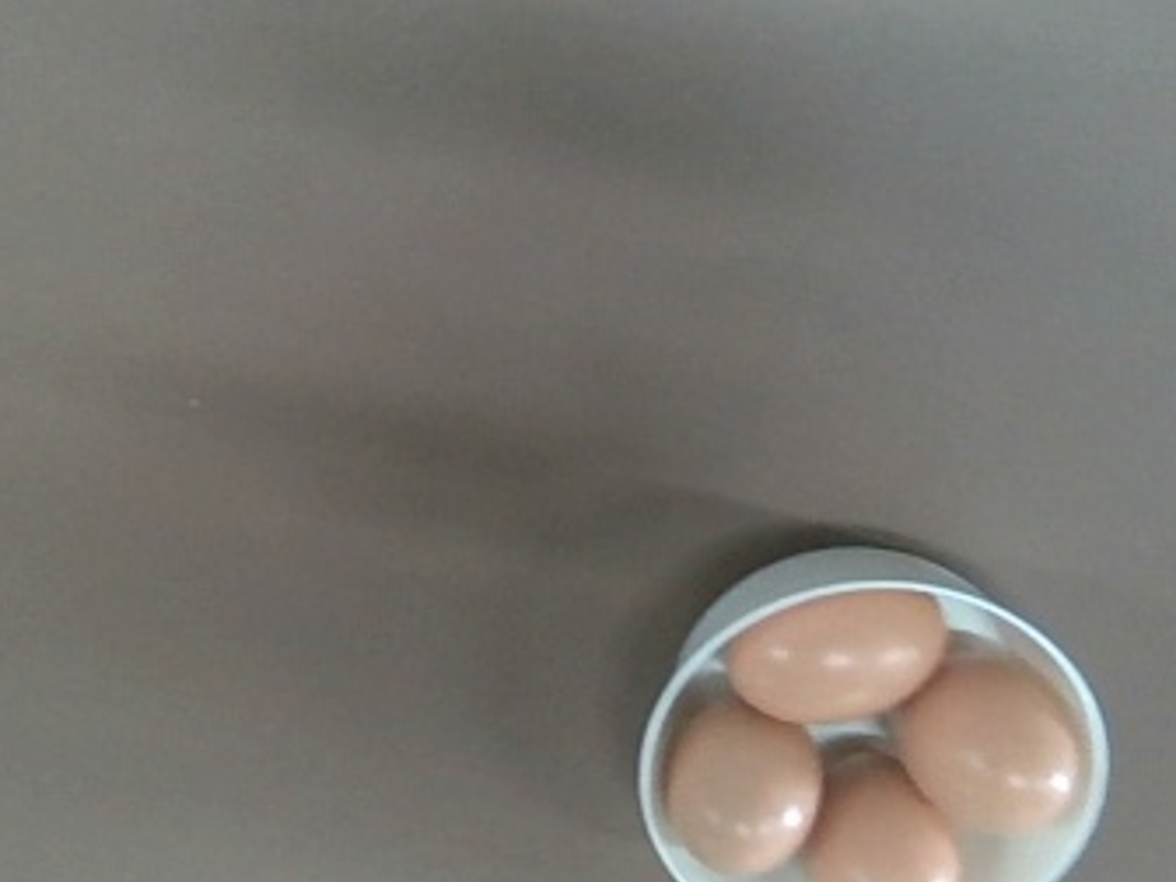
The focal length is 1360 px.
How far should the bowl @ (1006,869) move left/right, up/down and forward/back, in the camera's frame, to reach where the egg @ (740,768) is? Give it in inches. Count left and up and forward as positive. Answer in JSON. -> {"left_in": 3, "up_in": 1, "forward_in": 0}
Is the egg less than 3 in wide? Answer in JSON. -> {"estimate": true}
